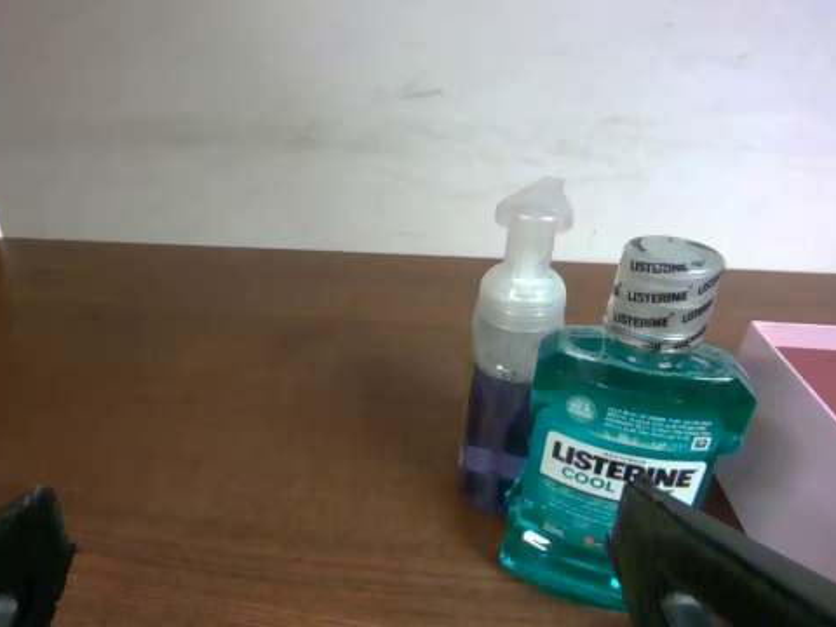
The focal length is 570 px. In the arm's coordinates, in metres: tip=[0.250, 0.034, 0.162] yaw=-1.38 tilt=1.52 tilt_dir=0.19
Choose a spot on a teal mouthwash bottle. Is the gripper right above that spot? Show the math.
Teal mouthwash bottle: pixel (631, 455)
Where the gripper would land: below the image
Offset right in the image ≈ 0.111 m
Offset up in the image ≈ 0.098 m
Image right, in the arm's axes = (cos(yaw), sin(yaw)) = (cos(-1.38), sin(-1.38)) = (0.190, -0.982)
Image up, in the arm's axes = (-sin(yaw), cos(yaw)) = (0.982, 0.190)
Move = offset right × image right + offset up × image up = 0.111 × (0.190, -0.982) + 0.098 × (0.982, 0.190) = (0.117, -0.090) m
Goal = tip + move = (0.250, 0.034) + (0.117, -0.090) = (0.367, -0.056) m
Length of the move = √(0.117² + (-0.090)²) = 0.148 m
Lined up (within 0.02 m)? 0.148 ≥ 0.02, so no
